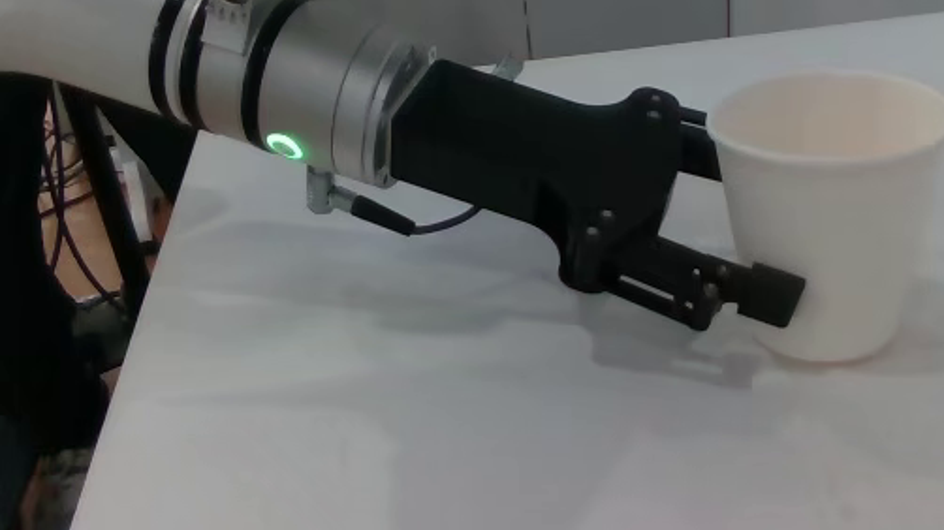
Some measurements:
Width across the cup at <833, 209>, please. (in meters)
Just about 0.06 m.
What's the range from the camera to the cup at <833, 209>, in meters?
Close to 0.35 m.
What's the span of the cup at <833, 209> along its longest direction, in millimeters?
Looks like 101 mm.
